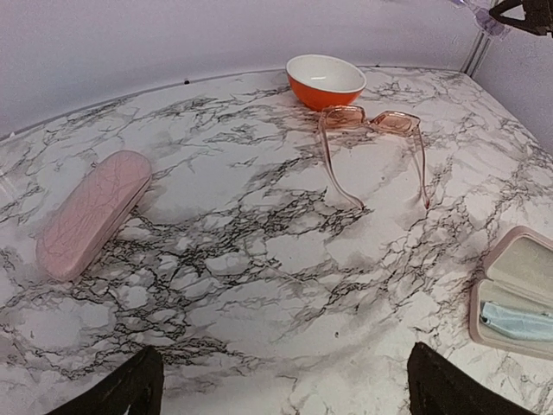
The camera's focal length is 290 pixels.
(1) I want to know how far the surface at column 421, row 239 is from the camera.
Solution: About 29.6 centimetres.
(2) Give me the range from the camera to the orange-tinted sunglasses located at column 373, row 124.
Solution: About 39.9 centimetres.
(3) Is it the case that the orange bowl located at column 324, row 96 lies farther from the camera than the closed pink case located at column 91, row 212?
Solution: Yes.
(4) Estimate the distance from the camera to the open case located at column 520, row 262.
Solution: About 22.7 centimetres.
(5) Find the depth of the surface at column 262, row 105.
Solution: About 40.9 centimetres.
(6) How far does the camera sit from the surface at column 308, row 104?
Solution: About 39.1 centimetres.
(7) closest to cam between the surface at column 378, row 111 and the surface at column 196, row 232?
Solution: The surface at column 196, row 232.
